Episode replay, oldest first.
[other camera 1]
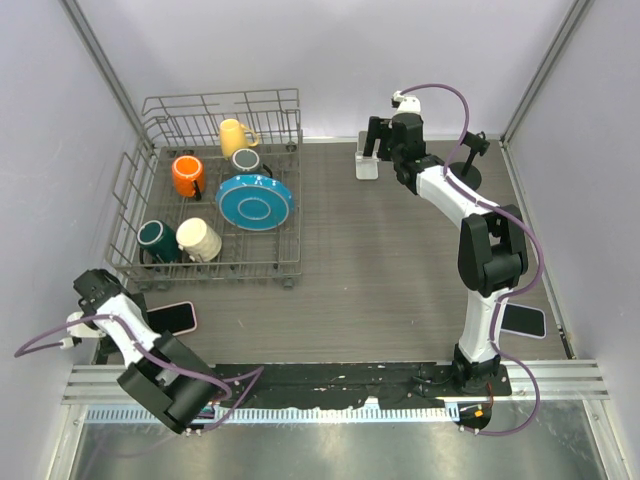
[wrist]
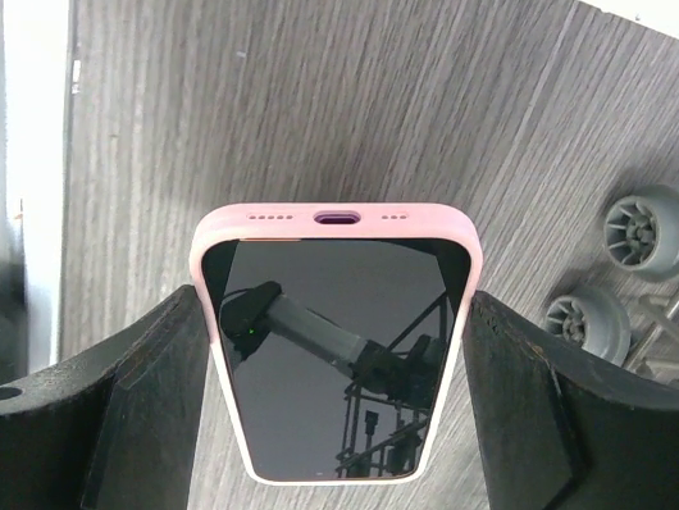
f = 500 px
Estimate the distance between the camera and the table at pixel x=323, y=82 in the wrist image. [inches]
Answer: 5.8
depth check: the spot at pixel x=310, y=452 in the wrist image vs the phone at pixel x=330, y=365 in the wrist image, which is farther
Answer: spot at pixel x=310, y=452 in the wrist image
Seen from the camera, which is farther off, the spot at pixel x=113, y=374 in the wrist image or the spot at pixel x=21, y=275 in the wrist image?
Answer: spot at pixel x=21, y=275 in the wrist image
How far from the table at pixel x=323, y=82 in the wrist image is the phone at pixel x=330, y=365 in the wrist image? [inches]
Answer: 3.4
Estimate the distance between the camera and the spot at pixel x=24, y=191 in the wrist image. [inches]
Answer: 6.0
